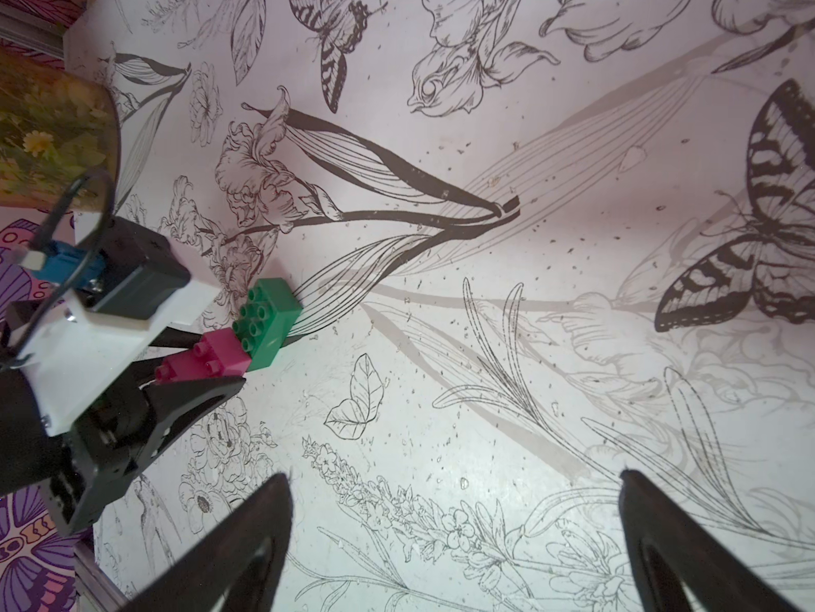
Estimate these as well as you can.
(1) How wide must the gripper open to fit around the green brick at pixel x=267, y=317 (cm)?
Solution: 3.8 cm
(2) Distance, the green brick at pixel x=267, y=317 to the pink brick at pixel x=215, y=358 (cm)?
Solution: 4.6 cm
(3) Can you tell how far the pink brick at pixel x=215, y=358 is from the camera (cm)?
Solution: 24.7 cm
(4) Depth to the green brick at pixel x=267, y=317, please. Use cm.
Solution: 24.7 cm
